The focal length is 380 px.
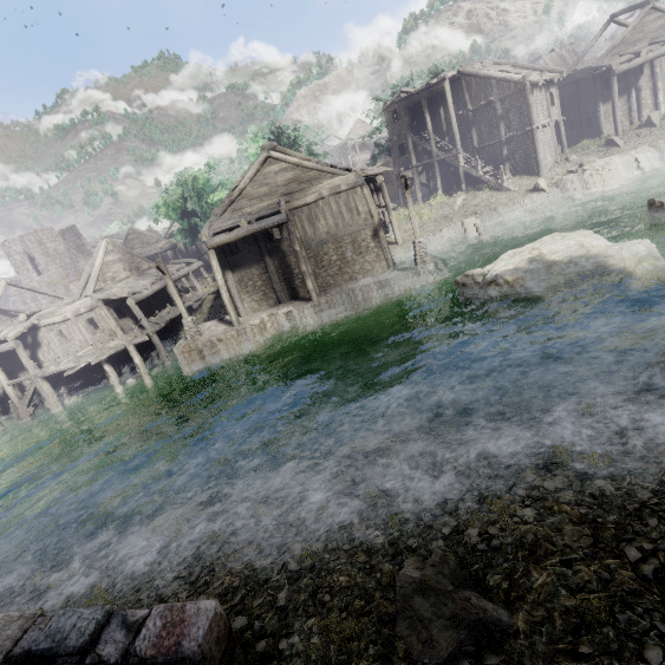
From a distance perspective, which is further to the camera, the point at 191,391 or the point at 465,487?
the point at 191,391

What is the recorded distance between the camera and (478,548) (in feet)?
16.8

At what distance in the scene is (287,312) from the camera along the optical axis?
72.1ft

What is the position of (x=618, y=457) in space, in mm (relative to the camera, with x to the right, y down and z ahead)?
(4576, 1997, 5909)

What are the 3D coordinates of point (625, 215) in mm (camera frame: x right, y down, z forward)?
(15301, -6107, 19282)

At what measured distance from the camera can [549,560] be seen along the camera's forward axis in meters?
4.61

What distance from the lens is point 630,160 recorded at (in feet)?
81.5

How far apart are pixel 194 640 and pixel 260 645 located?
1.43 meters

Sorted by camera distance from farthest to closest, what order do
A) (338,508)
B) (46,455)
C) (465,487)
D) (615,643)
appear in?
1. (46,455)
2. (338,508)
3. (465,487)
4. (615,643)

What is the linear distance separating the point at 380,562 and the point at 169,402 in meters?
15.8

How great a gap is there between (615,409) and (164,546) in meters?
9.74

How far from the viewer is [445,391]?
34.8ft

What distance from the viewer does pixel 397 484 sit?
23.8ft

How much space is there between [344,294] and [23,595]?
653 inches

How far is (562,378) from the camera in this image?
9.11 meters

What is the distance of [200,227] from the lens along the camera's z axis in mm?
38623

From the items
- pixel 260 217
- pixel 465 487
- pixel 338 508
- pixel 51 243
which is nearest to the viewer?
pixel 465 487

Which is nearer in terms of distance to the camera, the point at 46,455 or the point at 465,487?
the point at 465,487

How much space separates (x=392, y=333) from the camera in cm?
1654

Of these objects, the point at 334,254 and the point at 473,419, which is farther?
the point at 334,254

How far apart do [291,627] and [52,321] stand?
27.4 meters

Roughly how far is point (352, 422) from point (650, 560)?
737 centimetres

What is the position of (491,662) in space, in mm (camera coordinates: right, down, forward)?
(1597, 3286, 3724)
